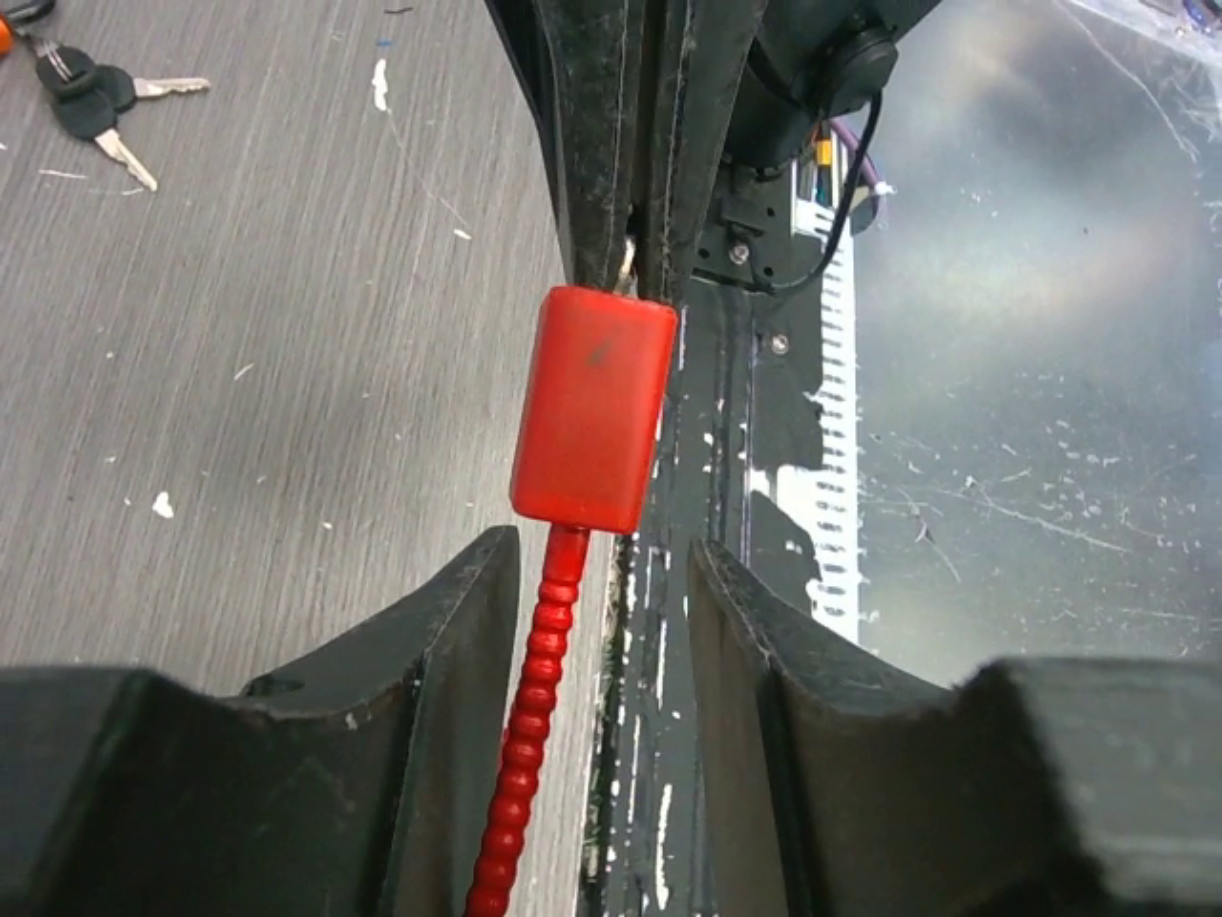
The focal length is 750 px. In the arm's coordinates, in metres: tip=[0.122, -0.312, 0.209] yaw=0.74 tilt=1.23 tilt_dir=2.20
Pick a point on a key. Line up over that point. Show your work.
Key: at (86, 115)
Going straight down, the gripper lands at: (468, 637)
Offset right in the image ≈ -0.184 m
Offset up in the image ≈ 0.214 m
Image right, in the arm's axes = (cos(yaw), sin(yaw)) = (cos(0.74), sin(0.74)) = (0.738, 0.674)
Image up, in the arm's axes = (-sin(yaw), cos(yaw)) = (-0.674, 0.738)
Move = offset right × image right + offset up × image up = -0.184 × (0.738, 0.674) + 0.214 × (-0.674, 0.738) = (-0.280, 0.034) m
Goal = tip + move = (0.122, -0.312) + (-0.280, 0.034) = (-0.158, -0.278) m
Distance to move = √((-0.280)² + 0.034²) = 0.282 m
Already lined up (within 0.02 m)? 0.282 ≥ 0.02, so no
